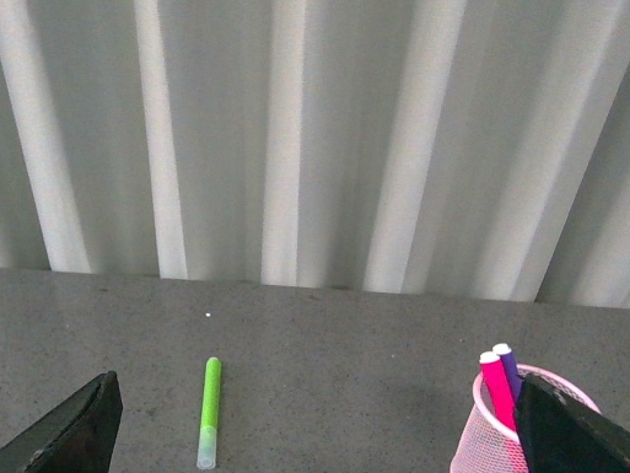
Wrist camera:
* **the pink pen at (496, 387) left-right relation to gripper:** Right
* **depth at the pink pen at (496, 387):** 0.371 metres
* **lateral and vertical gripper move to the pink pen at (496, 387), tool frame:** Right by 0.165 metres, down by 0.180 metres
